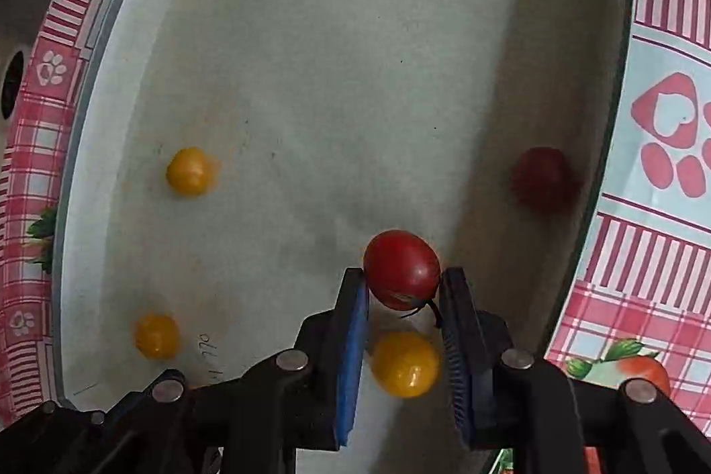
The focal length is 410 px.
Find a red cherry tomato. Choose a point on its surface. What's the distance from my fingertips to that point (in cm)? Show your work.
Where the fingertips would meet: at (404, 291), depth ≈ 12.9 cm
Red cherry tomato: at (402, 266), depth ≈ 11.3 cm
Ahead = object depth - fingertip depth = 11.3 - 12.9 = -1.6 cm
Right of the fingertips ≈ -0.1 cm
Down from the fingertips ≈ -1.2 cm
Straight-line distance = √(ahead² + right² + down²) = √((-1.6)² + (-0.1)² + (-1.2)²) = 2.0 cm
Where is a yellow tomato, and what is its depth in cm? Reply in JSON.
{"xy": [405, 363], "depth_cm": 12.3}
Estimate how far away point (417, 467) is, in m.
0.139
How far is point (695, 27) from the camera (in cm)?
12.5
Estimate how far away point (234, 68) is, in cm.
16.5
